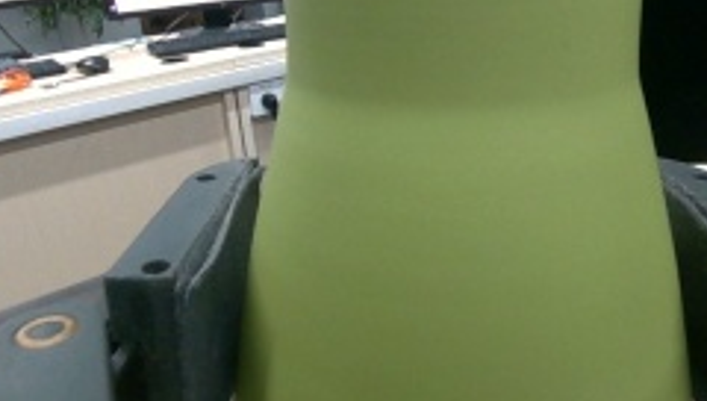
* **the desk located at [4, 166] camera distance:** 1.3 metres
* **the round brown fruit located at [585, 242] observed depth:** can't see any round brown fruit
